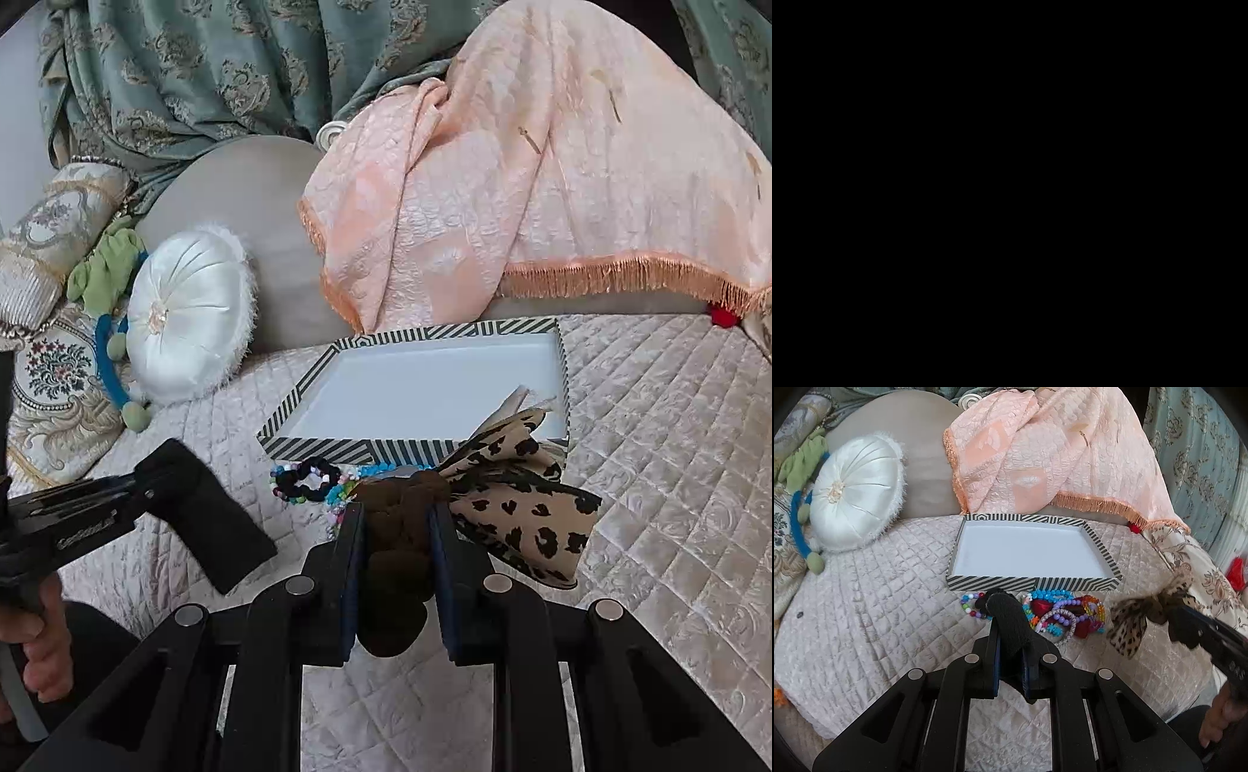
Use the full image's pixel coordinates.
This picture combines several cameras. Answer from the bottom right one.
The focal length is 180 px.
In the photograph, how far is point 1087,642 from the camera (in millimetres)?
251

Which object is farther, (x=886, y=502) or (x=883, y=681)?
(x=886, y=502)

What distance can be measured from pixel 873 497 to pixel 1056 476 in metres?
0.510

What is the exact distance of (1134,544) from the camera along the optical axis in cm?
48.1

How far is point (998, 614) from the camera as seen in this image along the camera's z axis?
0.346 ft

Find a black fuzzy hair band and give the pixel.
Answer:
(1007,621)

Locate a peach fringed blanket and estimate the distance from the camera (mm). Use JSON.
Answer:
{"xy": [1055, 452], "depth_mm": 424}

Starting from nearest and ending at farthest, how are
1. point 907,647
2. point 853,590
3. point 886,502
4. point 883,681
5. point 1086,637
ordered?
point 883,681
point 907,647
point 1086,637
point 853,590
point 886,502

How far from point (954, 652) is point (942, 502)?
483 mm

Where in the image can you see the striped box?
(1100, 540)

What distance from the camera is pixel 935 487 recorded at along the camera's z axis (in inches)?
19.42

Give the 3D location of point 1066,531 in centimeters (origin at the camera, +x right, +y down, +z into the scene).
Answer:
(15.9, -13.6, 47.6)

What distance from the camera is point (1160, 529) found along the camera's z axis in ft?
1.700

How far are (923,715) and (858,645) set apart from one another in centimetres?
26.5

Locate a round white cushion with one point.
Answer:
[857,493]

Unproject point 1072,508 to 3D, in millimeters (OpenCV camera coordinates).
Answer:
(202, -230, 522)

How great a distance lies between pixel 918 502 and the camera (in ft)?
1.703

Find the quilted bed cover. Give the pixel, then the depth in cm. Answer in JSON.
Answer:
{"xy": [862, 623], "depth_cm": 23.7}

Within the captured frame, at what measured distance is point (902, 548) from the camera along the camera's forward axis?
394mm

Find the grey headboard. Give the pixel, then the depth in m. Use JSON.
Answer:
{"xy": [922, 445], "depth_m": 0.399}

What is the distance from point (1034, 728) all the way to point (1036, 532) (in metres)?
0.422

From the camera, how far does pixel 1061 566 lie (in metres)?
0.373

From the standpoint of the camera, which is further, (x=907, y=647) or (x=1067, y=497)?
(x=1067, y=497)
